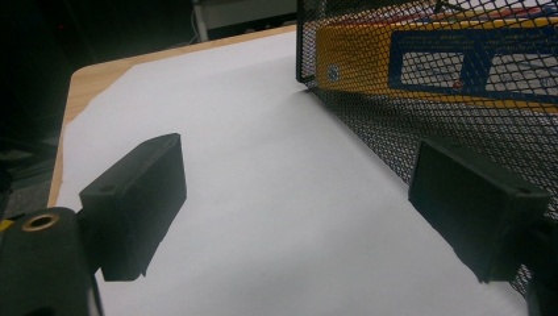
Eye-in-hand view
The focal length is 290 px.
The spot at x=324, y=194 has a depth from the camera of 0.203 meters.
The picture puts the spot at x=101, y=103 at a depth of 0.302 meters.
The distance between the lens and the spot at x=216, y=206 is 0.198 meters.
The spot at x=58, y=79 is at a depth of 1.200 meters.
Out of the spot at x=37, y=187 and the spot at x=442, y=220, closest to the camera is the spot at x=442, y=220.
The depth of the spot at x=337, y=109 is 0.265 meters.
